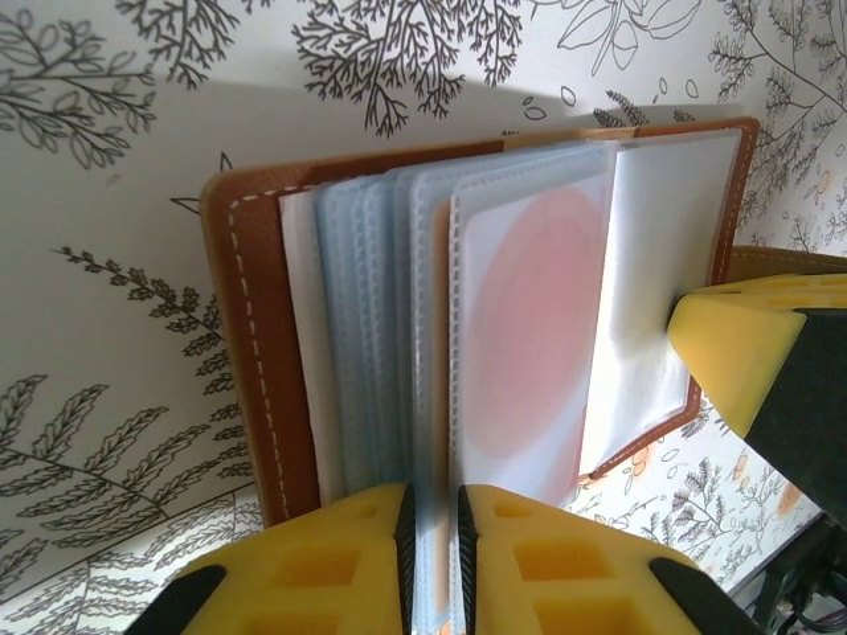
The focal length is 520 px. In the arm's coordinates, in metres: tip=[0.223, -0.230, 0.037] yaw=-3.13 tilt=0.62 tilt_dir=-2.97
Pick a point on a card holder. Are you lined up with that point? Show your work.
Card holder: pixel (245, 331)
Where the gripper would land if it went straight down: (427, 497)
Error right in the picture ~ -0.025 m
Error up in the picture ~ 0.035 m
Picture right, in the arm's axes = (cos(yaw), sin(yaw)) = (cos(-3.13), sin(-3.13)) = (-1.000, -0.012)
Picture up, in the arm's axes = (-sin(yaw), cos(yaw)) = (0.012, -1.000)
Move = error right * picture right + error up * picture up = -0.025 * (-1.000, -0.012) + 0.035 * (0.012, -1.000) = (0.025, -0.035) m
New position = tip + move = (0.223, -0.230) + (0.025, -0.035) = (0.248, -0.265) m
Distance to move = sqrt(0.025**2 + (-0.035)**2) = 0.043 m
Lined up (within 0.02 m)? 0.043 >= 0.02, so no
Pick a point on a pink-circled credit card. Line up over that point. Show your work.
Pink-circled credit card: pixel (530, 344)
Where the gripper would land if it went straight down: (427, 497)
Error right in the picture ~ 0.026 m
Error up in the picture ~ 0.024 m
Picture right, in the arm's axes = (cos(yaw), sin(yaw)) = (cos(-3.13), sin(-3.13)) = (-1.000, -0.012)
Picture up, in the arm's axes = (-sin(yaw), cos(yaw)) = (0.012, -1.000)
Move = error right * picture right + error up * picture up = 0.026 * (-1.000, -0.012) + 0.024 * (0.012, -1.000) = (-0.026, -0.024) m
New position = tip + move = (0.223, -0.230) + (-0.026, -0.024) = (0.197, -0.254) m
Distance to move = sqrt((-0.026)**2 + (-0.024)**2) = 0.035 m
Lined up already (within 0.02 m)? 0.035 >= 0.02, so no
